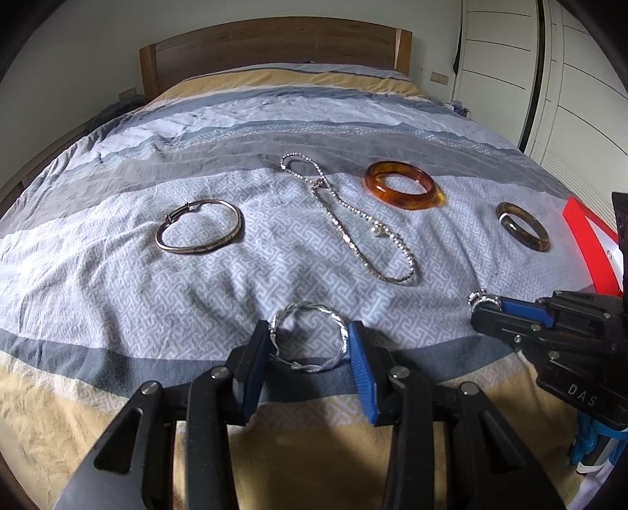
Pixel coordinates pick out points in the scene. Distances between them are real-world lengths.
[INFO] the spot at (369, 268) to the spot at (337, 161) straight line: 6 inches
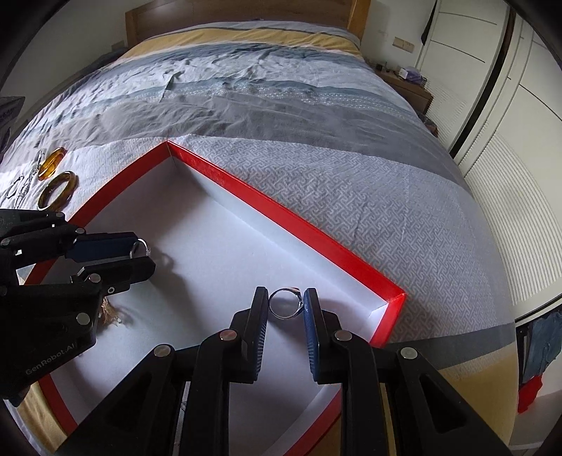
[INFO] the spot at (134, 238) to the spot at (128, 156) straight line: 5 inches
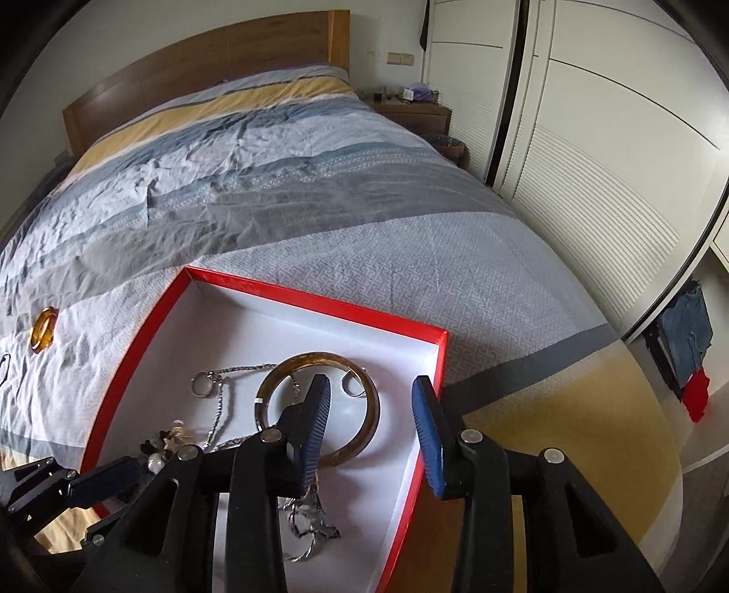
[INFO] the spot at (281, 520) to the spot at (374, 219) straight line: 11 inches
